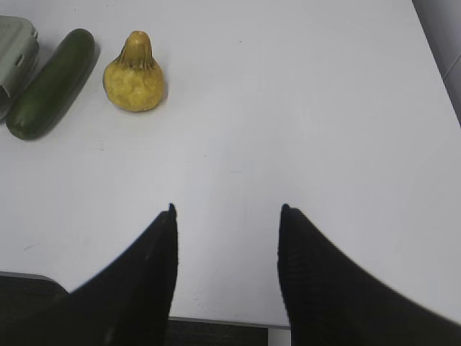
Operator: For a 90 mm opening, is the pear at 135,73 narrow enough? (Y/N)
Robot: Y
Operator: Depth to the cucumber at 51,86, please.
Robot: 39.6 cm
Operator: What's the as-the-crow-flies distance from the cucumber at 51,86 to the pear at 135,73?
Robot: 9.7 cm
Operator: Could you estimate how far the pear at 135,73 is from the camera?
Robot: 38.4 cm
